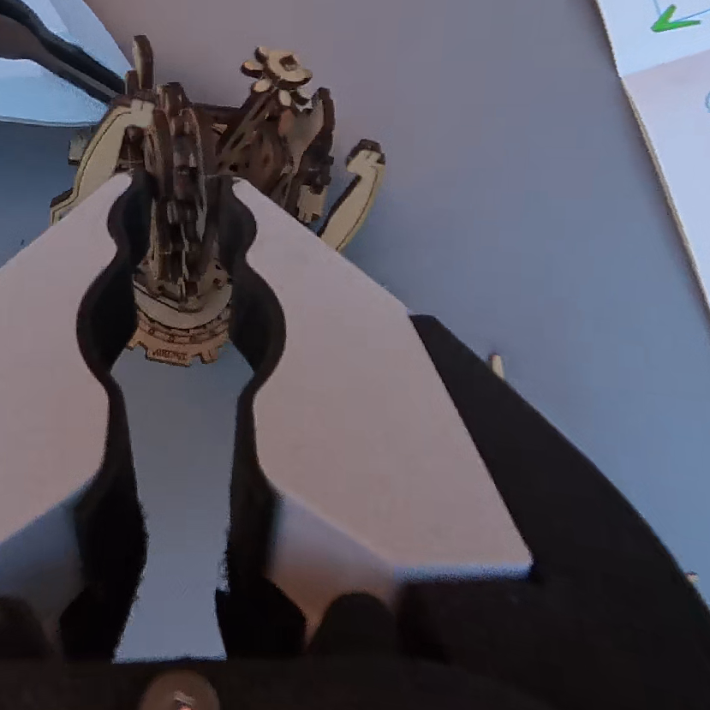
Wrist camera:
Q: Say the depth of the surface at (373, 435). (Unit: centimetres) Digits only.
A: 8.2
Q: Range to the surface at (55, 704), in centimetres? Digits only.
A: 5.2
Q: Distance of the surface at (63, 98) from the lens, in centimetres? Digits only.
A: 15.6
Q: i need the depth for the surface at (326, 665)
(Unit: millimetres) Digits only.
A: 59
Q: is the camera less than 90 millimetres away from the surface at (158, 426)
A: no
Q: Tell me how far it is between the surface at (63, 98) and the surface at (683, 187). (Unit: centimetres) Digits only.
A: 15.7
